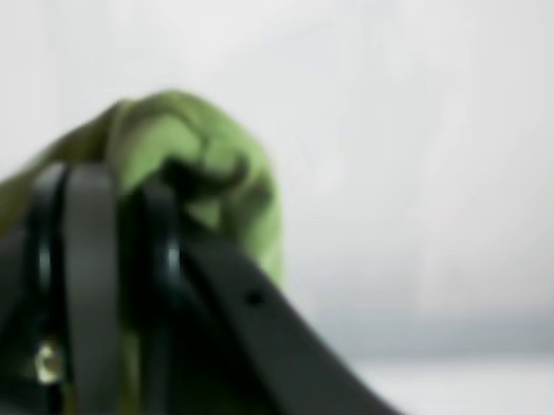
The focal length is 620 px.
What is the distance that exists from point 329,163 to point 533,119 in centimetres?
17.0

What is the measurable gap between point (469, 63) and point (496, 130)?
0.245ft

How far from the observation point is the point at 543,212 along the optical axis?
669mm

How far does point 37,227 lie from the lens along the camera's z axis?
0.09 m

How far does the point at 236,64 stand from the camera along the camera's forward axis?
1.676ft

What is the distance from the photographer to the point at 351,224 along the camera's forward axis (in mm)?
634

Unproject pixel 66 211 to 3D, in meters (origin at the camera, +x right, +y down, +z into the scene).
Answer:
(-0.034, 0.001, 0.095)

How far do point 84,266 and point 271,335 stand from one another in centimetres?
3.2

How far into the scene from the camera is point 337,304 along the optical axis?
27.63 inches

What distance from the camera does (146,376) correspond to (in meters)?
0.10

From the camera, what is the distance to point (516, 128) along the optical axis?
0.60 metres

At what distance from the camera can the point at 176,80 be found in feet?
1.66

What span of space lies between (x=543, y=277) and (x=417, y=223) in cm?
16.8

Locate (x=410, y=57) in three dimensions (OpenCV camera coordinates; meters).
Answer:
(0.100, -0.118, 0.541)

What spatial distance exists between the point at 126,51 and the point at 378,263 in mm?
341

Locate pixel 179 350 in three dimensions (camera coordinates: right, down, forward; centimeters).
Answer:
(-1.5, 2.2, 9.2)

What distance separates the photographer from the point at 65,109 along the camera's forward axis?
0.50m

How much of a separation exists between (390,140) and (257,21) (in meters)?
0.17
